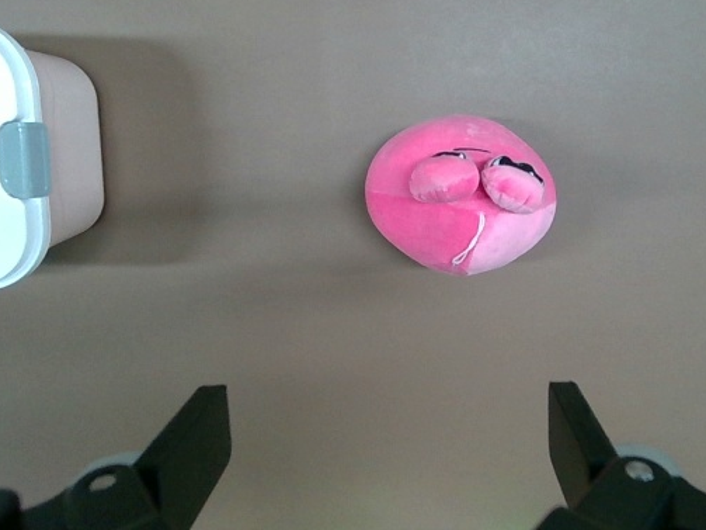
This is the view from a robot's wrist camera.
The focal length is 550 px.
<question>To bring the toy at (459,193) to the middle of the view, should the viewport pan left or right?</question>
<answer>right</answer>
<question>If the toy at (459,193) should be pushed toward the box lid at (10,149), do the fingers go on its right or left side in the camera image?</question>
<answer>right</answer>
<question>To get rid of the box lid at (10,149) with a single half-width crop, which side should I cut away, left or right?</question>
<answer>left</answer>
